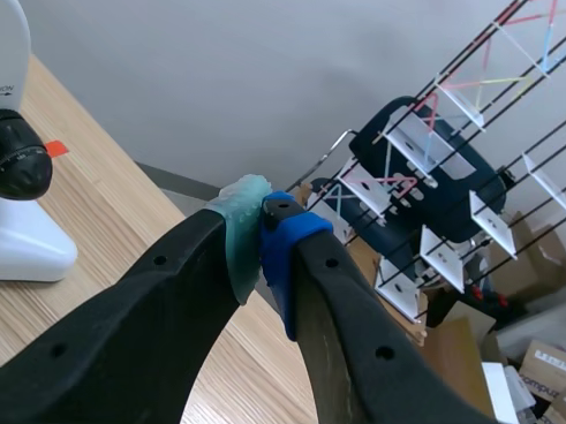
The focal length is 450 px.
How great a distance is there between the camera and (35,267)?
40.6 centimetres

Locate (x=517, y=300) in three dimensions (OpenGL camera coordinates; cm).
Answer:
(115.8, -43.7, -218.2)

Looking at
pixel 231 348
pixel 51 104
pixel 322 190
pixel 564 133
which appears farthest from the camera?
pixel 564 133

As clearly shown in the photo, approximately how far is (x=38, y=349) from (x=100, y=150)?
1.815 feet

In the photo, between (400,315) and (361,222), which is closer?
(400,315)

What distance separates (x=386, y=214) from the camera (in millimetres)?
1348

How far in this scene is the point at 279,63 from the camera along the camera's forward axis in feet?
4.213

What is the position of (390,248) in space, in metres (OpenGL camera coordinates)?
(0.317, -0.107, -1.324)

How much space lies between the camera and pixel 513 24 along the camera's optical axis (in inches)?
46.70

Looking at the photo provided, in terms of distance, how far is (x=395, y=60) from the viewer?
1.285 meters

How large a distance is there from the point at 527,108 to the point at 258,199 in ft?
5.088

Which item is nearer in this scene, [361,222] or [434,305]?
[361,222]

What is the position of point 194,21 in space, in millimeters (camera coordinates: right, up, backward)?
(-231, 498, -1169)

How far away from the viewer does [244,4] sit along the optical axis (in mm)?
1139

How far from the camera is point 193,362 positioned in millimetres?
99

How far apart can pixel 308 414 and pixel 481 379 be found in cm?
128.0

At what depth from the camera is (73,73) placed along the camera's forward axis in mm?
1259

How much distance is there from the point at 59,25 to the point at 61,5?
5.8cm

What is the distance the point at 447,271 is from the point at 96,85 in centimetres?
109.5

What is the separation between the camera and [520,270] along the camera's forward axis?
7.137 feet

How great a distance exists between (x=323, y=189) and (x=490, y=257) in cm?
124.4

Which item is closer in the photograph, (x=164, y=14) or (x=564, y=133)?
(x=164, y=14)

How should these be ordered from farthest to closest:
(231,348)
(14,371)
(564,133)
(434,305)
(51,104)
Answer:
(434,305) → (564,133) → (51,104) → (231,348) → (14,371)
